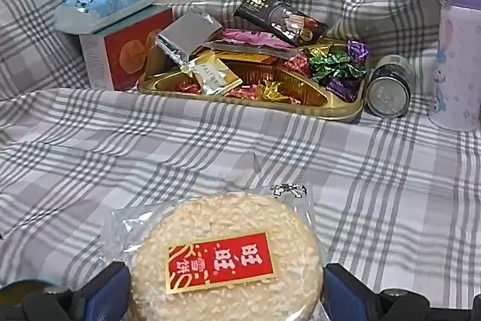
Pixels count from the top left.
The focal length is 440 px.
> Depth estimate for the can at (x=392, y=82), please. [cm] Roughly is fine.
50 cm
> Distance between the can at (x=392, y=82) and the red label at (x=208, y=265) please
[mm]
437 mm
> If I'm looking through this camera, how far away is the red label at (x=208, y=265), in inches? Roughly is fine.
5 in
